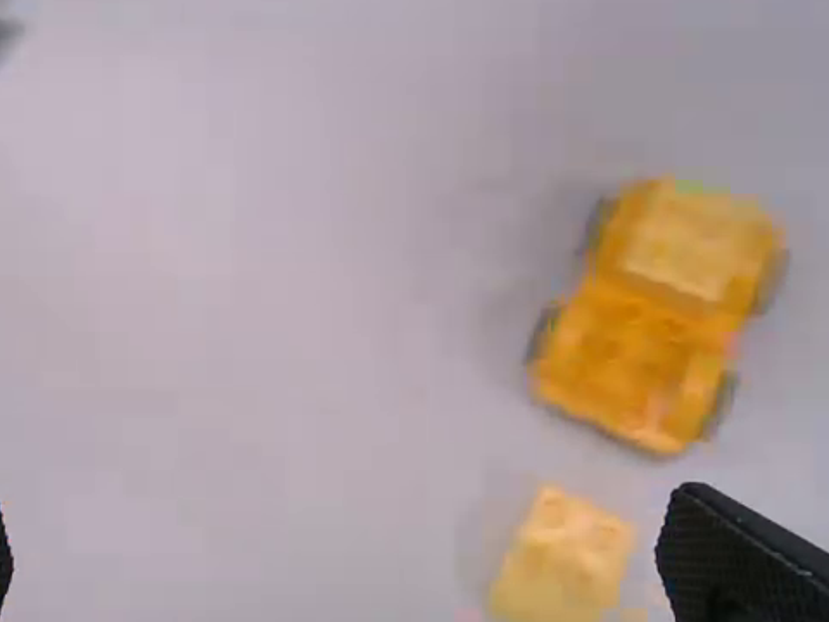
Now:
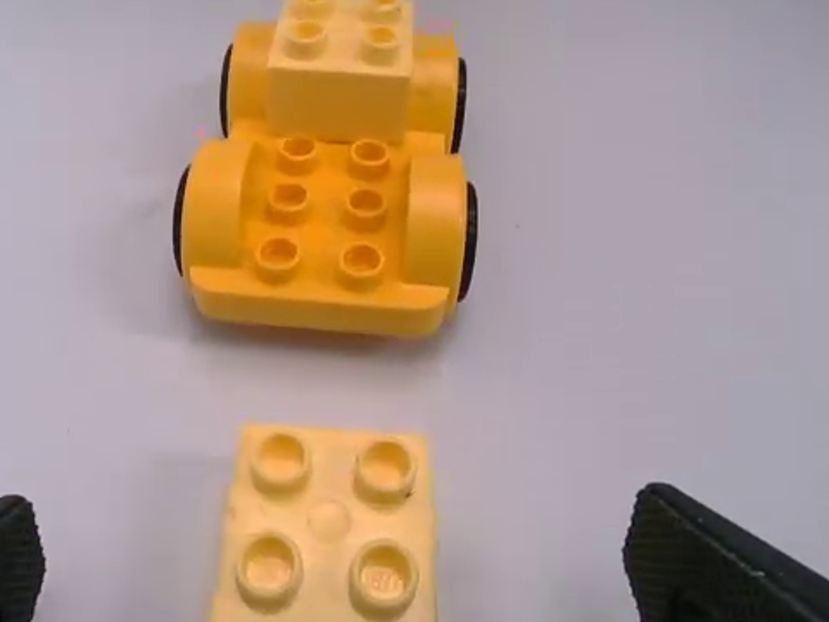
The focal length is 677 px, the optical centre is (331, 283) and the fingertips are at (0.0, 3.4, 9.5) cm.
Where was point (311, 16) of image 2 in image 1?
[662, 228]
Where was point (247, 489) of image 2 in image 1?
[533, 520]
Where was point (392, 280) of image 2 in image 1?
[652, 427]
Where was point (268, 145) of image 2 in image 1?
[608, 308]
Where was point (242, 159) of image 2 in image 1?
[586, 321]
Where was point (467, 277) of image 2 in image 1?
[711, 428]
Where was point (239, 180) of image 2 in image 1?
[580, 334]
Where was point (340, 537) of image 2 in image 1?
[570, 559]
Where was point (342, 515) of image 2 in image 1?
[575, 549]
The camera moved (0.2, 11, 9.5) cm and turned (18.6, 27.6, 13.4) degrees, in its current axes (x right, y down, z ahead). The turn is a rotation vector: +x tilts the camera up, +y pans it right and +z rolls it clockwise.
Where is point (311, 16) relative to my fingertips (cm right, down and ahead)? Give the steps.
In image 1: (662, 228)
Lens distortion: small
Corrected for the turn = (662, 228) rotated by (-18.6, -27.6, -13.4) degrees = (321, 415)
Shift in y = 415 - 16 = 399 px
Pixels from centre = 415 - 283 = 132 px
Depth = (focal length * move down - pixels from centre * move ahead) / shift = (677 * 11 - 132 * 9.5) / 399 = (7447 - 1254) / 399 = 6193 / 399 = 15.5 cm
Right of the camera = (x - centre x) * depth / focal length = (311 - 331) * 15.5 / 677 = -0.5 cm
Down from the camera = (y - centre y) * depth / focal length = (16 - 283) * 15.5 / 677 = -6.1 cm
Offset = (right, down, depth) - fingertips = (-0.5, -6.1, 15.5) - (0.0, 3.4, 9.5) = (-0.5, -9.5, 6.0) cm
Between the fingers? no
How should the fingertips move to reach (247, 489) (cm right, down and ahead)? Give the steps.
In image 1: (533, 520)
Lens distortion: small
Corrected for the turn = (533, 520) rotated by (-18.6, -27.6, -13.4) degrees = (290, 766)
Shift in y = 766 - 489 = 277 px
Pixels from centre = 766 - 283 = 483 px
Depth = (focal length * move down - pixels from centre * move ahead) / shift = (677 * 11 - 483 * 9.5) / 277 = (7447 - 4588.5) / 277 = 2858.5 / 277 = 10.3 cm
Right of the camera = (x - centre x) * depth / focal length = (247 - 331) * 10.3 / 677 = -1.3 cm
Down from the camera = (y - centre y) * depth / focal length = (489 - 283) * 10.3 / 677 = 3.1 cm
Offset = (right, down, depth) - fingertips = (-1.3, 3.1, 10.3) - (0.0, 3.4, 9.5) = (-1.3, -0.3, 0.8) cm
Between the fingers? maybe
